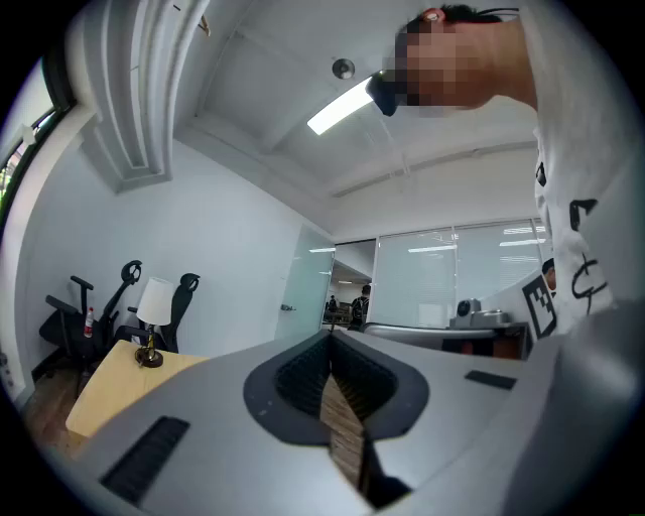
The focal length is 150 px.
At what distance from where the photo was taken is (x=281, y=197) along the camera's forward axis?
90.26 inches

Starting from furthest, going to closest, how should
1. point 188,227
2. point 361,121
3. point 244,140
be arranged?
point 244,140 → point 361,121 → point 188,227

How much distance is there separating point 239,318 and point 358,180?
2.824m

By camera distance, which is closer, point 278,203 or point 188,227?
point 188,227

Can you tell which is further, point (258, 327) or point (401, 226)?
point (401, 226)

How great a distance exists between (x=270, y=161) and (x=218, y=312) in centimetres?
232.2

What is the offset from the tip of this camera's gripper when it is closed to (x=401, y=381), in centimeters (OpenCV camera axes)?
(2.5, 0.0, -5.9)

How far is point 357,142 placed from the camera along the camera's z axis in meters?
1.975

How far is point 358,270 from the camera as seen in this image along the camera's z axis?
141.18 inches

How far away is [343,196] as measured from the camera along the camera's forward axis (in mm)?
3151

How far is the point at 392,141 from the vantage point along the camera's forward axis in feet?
4.780

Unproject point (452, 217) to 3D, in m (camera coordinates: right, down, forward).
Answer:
(1.704, -0.541, 1.659)

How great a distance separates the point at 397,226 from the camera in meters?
2.172

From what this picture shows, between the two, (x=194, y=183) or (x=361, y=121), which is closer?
(x=194, y=183)

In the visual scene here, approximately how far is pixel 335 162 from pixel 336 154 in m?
0.168

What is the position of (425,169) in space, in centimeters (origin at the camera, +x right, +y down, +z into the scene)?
(168.1, -146.3, 205.7)

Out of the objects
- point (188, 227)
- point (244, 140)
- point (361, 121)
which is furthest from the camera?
point (244, 140)

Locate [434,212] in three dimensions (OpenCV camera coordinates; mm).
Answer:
(1559, -644, 1839)

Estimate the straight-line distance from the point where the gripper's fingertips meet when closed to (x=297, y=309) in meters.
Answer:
2.340

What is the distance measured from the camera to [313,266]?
257.8 centimetres

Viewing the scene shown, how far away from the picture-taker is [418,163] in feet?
6.616

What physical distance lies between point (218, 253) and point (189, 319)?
2.660ft

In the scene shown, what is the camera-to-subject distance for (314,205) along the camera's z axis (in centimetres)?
282.7

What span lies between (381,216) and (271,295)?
6.939 feet

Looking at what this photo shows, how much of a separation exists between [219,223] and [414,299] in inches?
100.17

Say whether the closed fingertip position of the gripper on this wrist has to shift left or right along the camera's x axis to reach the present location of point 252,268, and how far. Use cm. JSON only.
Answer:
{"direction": "left", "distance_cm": 93.3}

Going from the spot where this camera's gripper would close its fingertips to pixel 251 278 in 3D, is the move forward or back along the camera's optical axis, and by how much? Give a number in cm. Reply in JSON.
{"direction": "forward", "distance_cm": 171.4}
